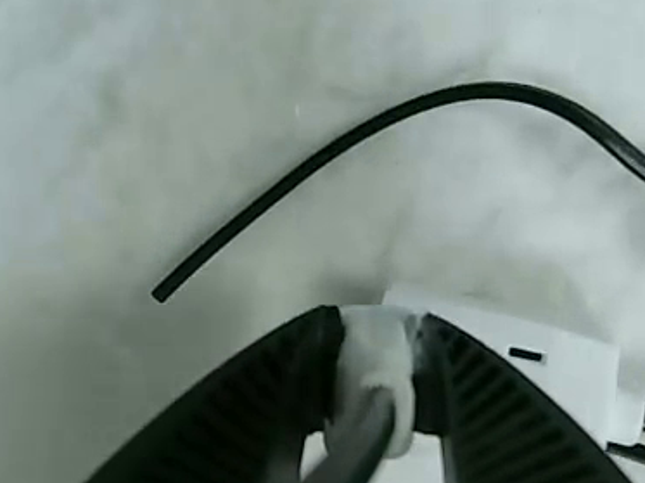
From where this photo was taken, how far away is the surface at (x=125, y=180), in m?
0.186

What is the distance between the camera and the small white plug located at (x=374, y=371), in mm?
122

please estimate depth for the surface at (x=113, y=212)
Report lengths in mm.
186

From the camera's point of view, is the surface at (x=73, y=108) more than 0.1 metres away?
Yes.

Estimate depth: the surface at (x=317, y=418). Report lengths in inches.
4.8

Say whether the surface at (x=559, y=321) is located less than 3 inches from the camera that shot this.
No.

